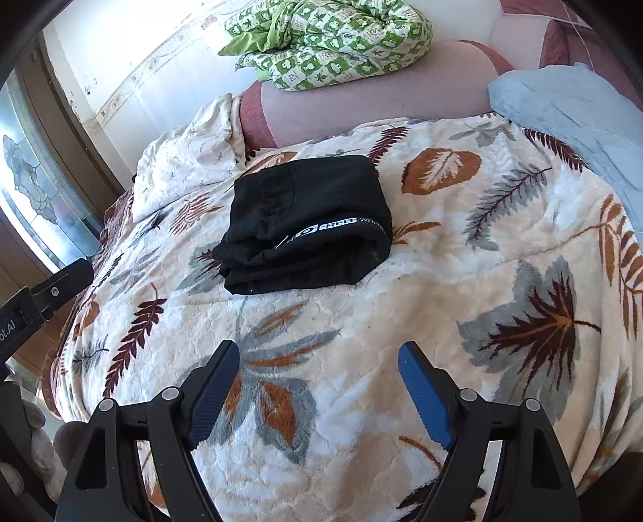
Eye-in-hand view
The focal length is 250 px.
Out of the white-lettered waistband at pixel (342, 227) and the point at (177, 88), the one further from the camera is the point at (177, 88).
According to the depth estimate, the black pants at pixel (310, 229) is 20.2 cm from the camera.
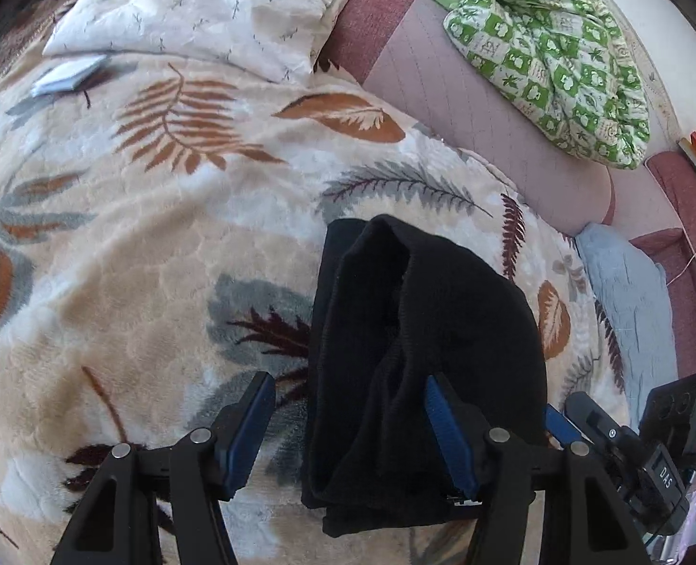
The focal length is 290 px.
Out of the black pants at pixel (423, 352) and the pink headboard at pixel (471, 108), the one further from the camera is the pink headboard.
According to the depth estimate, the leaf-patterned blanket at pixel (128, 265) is 12.7 cm from the camera.
